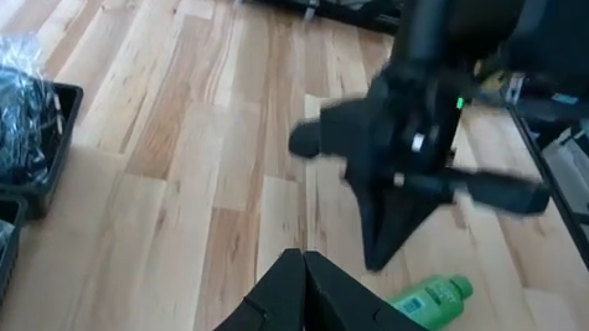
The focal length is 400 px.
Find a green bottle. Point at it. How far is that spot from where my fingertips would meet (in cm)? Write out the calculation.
Where the fingertips would meet: pixel (301, 275), depth ≈ 11.0 cm
Green bottle: pixel (428, 303), depth ≈ 32.9 cm
Ahead = object depth - fingertip depth = 32.9 - 11.0 = 21.9 cm
Right of the fingertips ≈ 12.5 cm
Down from the fingertips ≈ 6.1 cm
Straight-line distance = √(ahead² + right² + down²) = √(21.9² + 12.5² + 6.1²) = 25.9 cm
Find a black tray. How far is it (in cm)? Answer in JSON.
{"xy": [1, 206], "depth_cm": 26.1}
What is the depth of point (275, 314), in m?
0.069
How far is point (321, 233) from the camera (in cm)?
37.7
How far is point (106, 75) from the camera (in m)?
0.436
